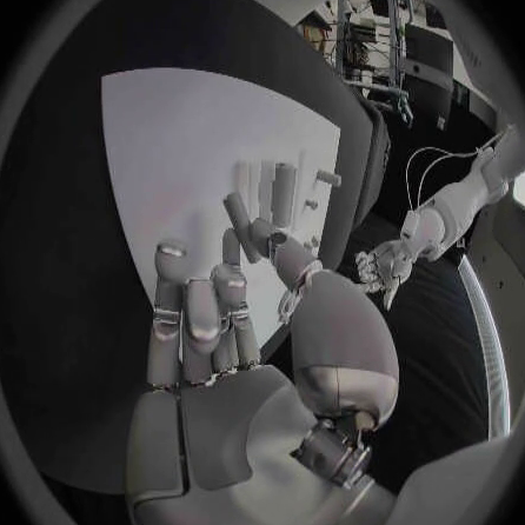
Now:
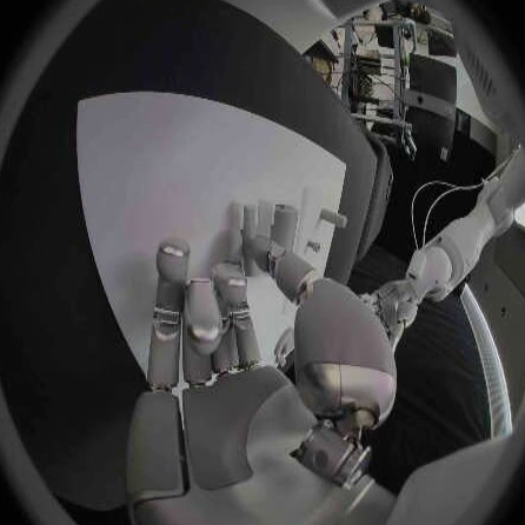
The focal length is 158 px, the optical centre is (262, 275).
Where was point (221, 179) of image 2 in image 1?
[227, 143]
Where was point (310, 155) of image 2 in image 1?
[305, 120]
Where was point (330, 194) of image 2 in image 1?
[326, 156]
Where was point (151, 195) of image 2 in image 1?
[167, 159]
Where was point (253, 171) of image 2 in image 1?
[255, 135]
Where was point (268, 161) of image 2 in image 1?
[268, 126]
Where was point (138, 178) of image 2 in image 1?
[155, 144]
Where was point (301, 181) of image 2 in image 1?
[298, 144]
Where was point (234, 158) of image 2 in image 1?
[238, 124]
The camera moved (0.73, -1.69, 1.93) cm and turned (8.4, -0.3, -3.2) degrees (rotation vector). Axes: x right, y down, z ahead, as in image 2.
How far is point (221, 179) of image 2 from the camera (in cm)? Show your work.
Match in image 1: (227, 143)
Lens distortion: too large to triangulate
Depth by eye ≈ 12.1 cm
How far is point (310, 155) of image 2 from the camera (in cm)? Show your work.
Match in image 1: (305, 120)
Lens distortion: too large to triangulate
Depth by eye ≈ 19.1 cm
